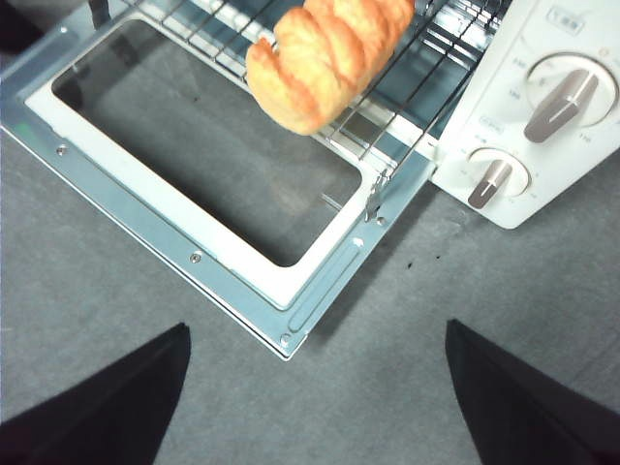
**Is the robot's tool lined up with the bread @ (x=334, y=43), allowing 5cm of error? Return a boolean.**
false

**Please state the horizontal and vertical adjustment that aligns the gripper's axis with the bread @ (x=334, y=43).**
8mm right, 81mm up

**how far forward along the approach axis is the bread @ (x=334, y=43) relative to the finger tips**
about 148mm

